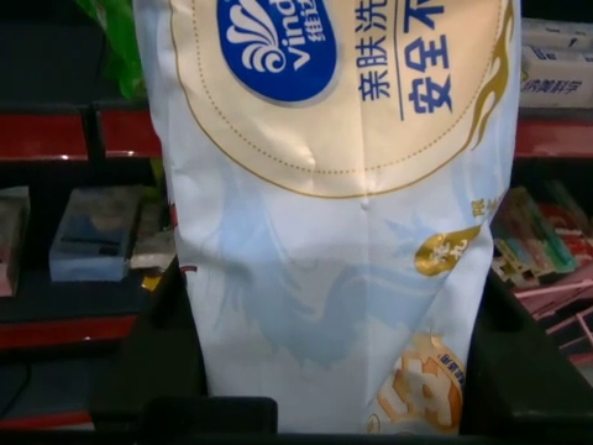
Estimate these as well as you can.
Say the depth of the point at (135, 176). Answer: 76.1 centimetres
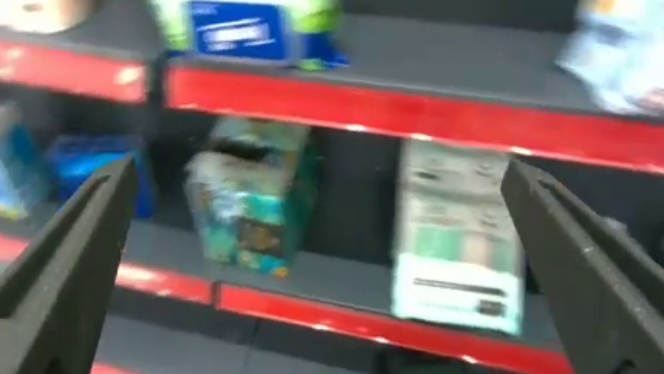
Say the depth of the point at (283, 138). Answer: 68.2 centimetres
